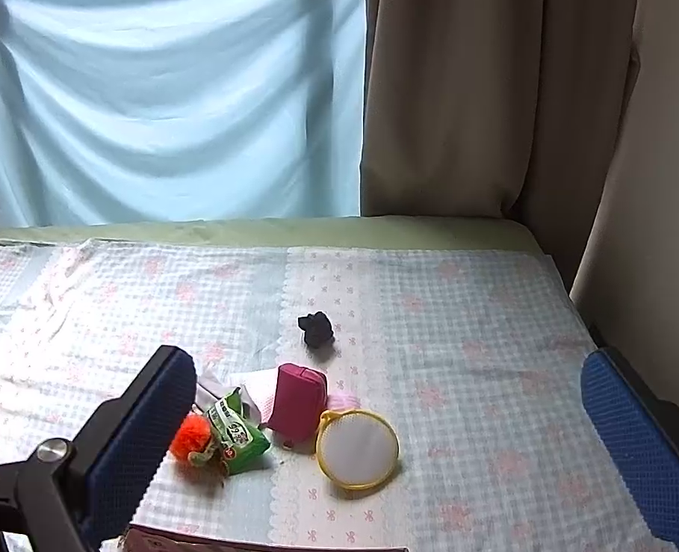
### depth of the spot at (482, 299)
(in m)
0.816

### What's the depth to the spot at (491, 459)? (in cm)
57.9

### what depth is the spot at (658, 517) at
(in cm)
6.7

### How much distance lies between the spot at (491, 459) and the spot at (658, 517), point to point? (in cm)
57.1

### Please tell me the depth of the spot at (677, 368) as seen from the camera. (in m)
0.673

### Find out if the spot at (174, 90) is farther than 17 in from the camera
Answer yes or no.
yes

